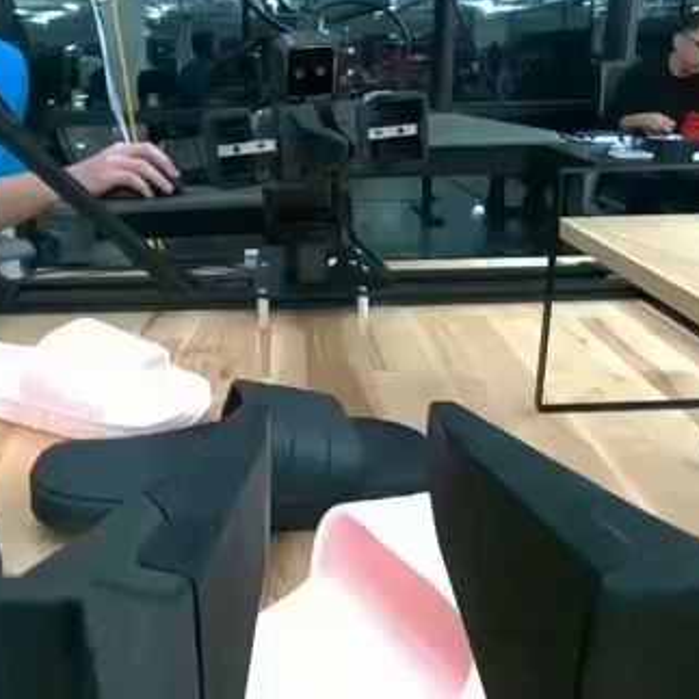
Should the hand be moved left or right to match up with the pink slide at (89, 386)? That's left.
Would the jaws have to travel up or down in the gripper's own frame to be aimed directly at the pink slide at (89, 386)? Move down.
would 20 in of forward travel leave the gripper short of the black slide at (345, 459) No.
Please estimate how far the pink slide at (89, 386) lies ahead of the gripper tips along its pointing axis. Approx. 34.1 cm.
